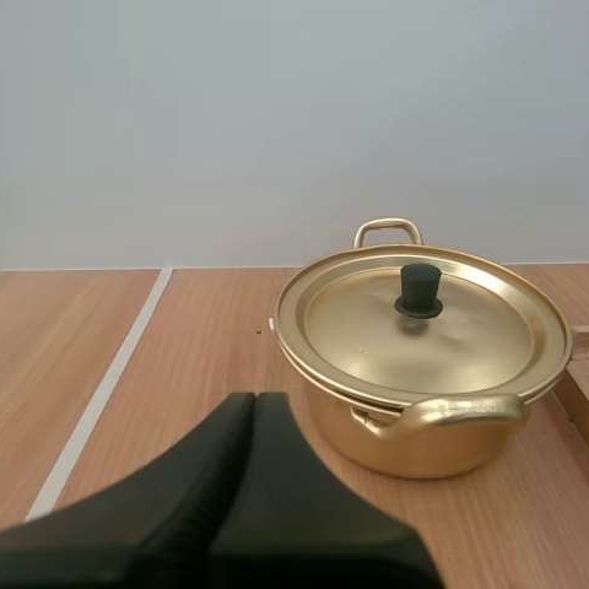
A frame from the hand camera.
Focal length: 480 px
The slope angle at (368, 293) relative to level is 7°.
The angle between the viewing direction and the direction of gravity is 60°.
